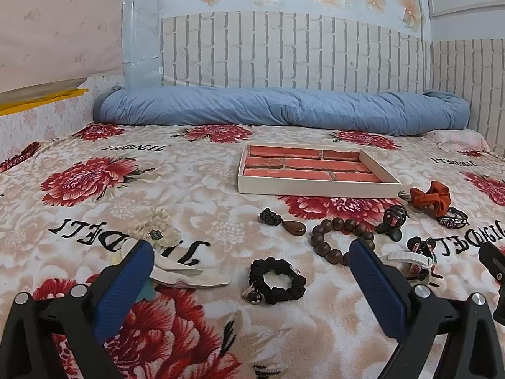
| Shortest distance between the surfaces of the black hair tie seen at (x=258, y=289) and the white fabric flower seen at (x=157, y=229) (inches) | 4.1 |
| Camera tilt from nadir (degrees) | 63 |
